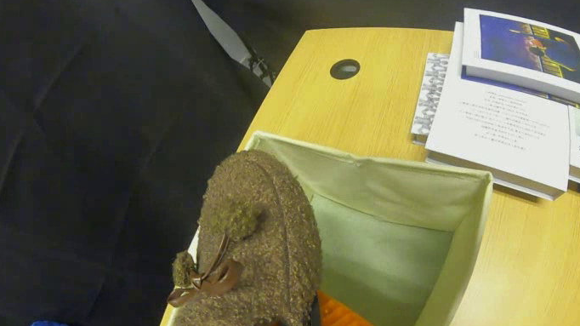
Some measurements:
What's nearer the camera in this picture, the open storage box @ (420, 186) or pixel (382, 91)?
open storage box @ (420, 186)
What's the camera depth reading for the fuzzy brown shoe @ (254, 249)? (Unit: mm) Leave out the unit.
120
How far away does pixel (198, 57) sit from the point where this was shot? (Unit: mm) Leave out the unit.
745
How far away from the viewer does pixel (221, 64) sit? (Unit: mm) Leave out the unit.
811
Find the depth of pixel (441, 50). (Unit: mm) Leave out the unit.
419
If you measured from the camera, would pixel (339, 187) or pixel (213, 25) be closer?
pixel (339, 187)
quick q: pixel (407, 124) under 790 millimetres from the cam?
yes
